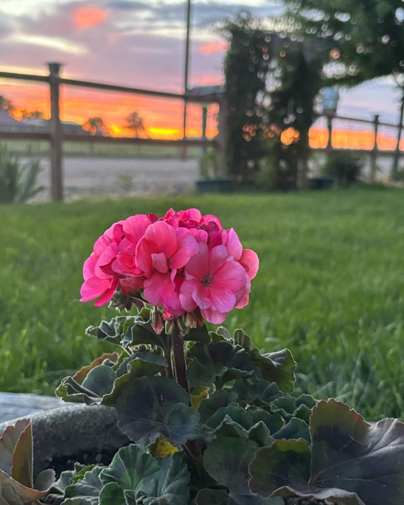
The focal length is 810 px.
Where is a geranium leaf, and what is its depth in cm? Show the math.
Pixel: (156, 411)
Edge pixels: (118, 398), (197, 425)
Span in the image = √((197 - 118)² + (425 - 398)²) = 83 px
Physical span ≈ 5.1 cm
Depth = focal length · physical span / span in the image = 810 · 5.1 / 83 = 49.8 cm
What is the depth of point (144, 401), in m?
0.498
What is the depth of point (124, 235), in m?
0.498
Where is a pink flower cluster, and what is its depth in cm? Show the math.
Pixel: (173, 265)
Edge pixels: (88, 258), (256, 271)
Span in the image = √((256 - 88)² + (271 - 258)²) = 169 px
Physical span ≈ 10.2 cm
Depth = focal length · physical span / span in the image = 810 · 10.2 / 169 = 48.9 cm
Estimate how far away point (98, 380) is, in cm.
52.2
